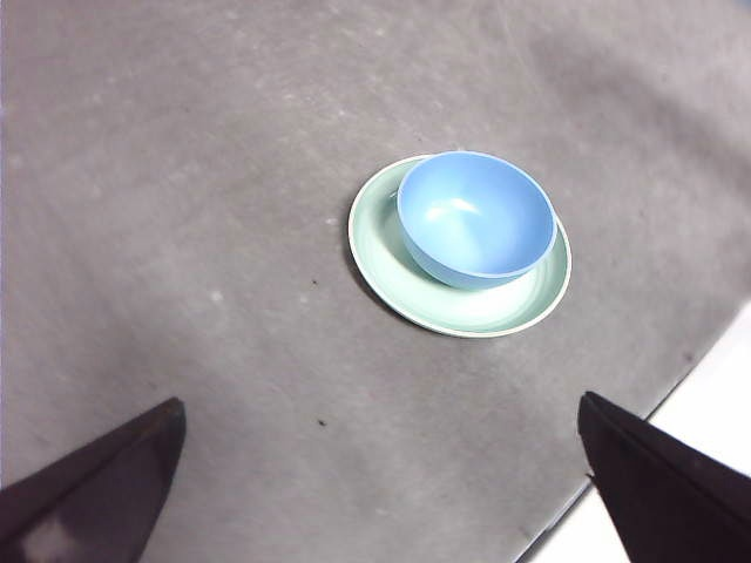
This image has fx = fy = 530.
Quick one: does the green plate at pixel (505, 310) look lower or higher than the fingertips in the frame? In the frame, the green plate at pixel (505, 310) appears higher than the fingertips.
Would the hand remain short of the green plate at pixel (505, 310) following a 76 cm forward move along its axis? No.
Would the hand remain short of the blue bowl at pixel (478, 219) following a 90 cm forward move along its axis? No.
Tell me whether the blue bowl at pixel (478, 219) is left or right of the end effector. It's right for the blue bowl at pixel (478, 219).
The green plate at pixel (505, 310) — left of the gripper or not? No.
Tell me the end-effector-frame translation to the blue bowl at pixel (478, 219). Move the gripper 8.7 cm right, 5.0 cm down and 38.7 cm forward.
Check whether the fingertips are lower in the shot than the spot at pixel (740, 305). Yes.
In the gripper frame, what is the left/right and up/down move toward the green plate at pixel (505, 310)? Move 10.4 cm right and 11.4 cm down.
